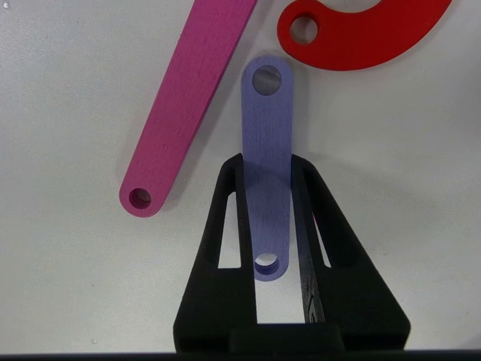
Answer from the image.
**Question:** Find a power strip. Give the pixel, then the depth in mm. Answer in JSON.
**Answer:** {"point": null, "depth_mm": null}

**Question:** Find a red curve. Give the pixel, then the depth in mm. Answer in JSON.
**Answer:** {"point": [361, 39], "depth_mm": 107}

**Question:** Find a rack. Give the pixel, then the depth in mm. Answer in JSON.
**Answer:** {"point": null, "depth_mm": null}

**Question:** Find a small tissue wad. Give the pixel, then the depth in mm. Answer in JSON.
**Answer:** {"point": null, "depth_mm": null}

